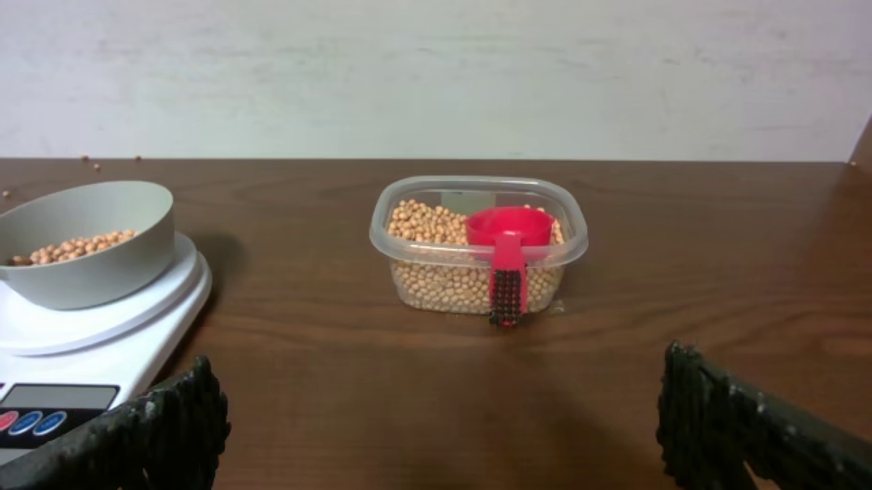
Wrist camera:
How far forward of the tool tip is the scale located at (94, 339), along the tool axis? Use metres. 0.161
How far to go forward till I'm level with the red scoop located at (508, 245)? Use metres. 0.202
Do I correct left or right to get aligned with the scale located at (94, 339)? left
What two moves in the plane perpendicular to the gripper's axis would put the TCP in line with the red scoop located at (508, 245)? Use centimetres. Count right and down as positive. [5.1, 5.6]
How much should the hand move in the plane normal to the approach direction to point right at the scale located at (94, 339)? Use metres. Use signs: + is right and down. [-0.222, 0.106]
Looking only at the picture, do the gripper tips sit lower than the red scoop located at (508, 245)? yes
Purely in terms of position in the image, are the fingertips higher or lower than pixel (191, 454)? higher
